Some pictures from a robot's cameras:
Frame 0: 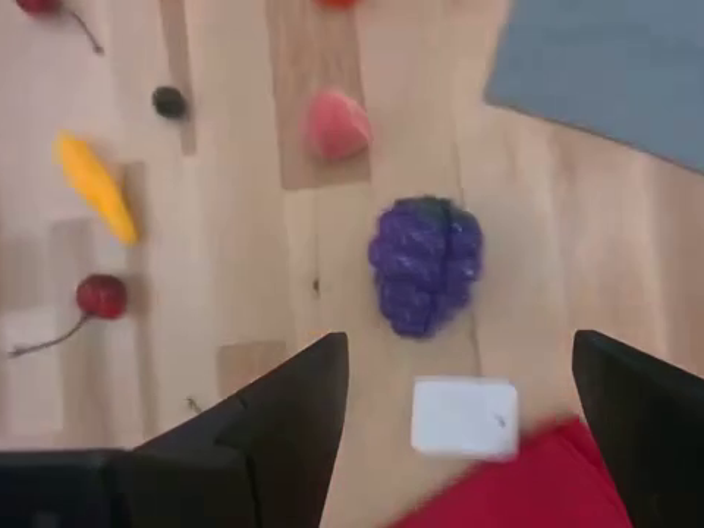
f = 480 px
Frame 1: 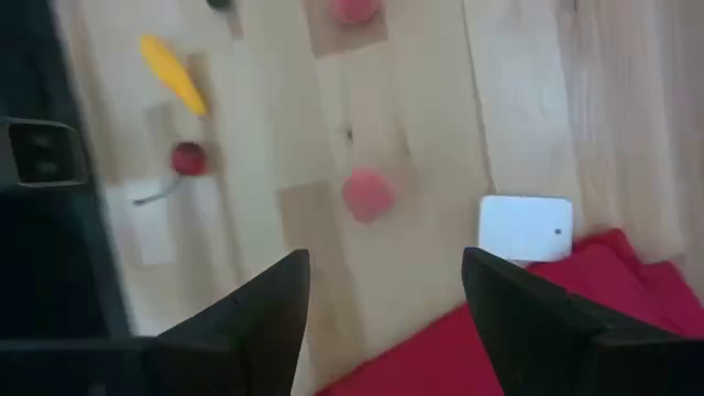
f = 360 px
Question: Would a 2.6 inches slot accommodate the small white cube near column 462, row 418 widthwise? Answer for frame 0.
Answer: Yes.

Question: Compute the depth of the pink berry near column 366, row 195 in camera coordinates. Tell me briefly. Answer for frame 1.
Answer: About 8.6 inches.

